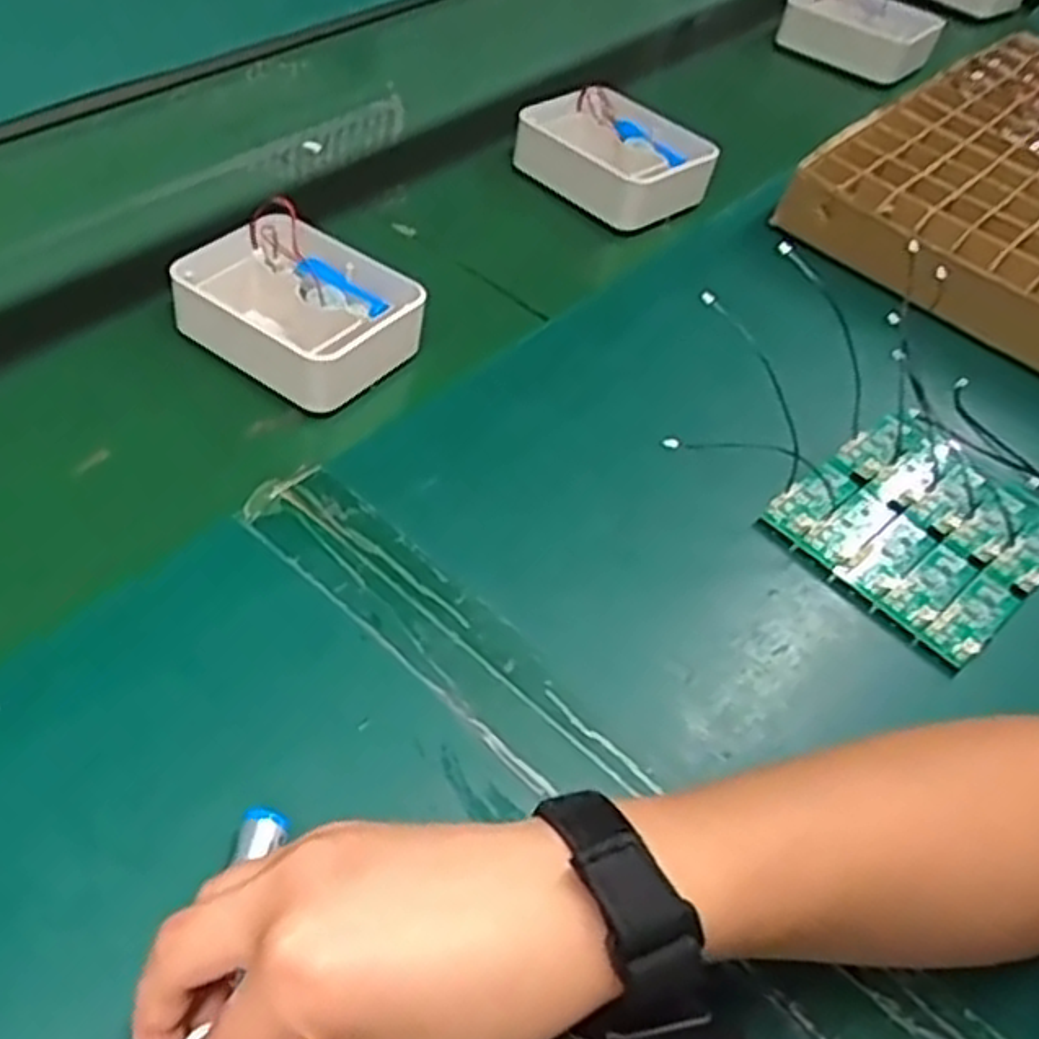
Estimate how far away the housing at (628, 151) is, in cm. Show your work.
Endpoints: (520, 111), (697, 205)
True span ≈ 15.1 cm
Span in the image = sqrt((697 - 520)^2 + (205 - 111)^2) = 200 px
Focal length ≈ 1000 px
Distance from the camera = focal length * true span / span in the image = 1000 * 15.1 / 200 = 75.5 cm
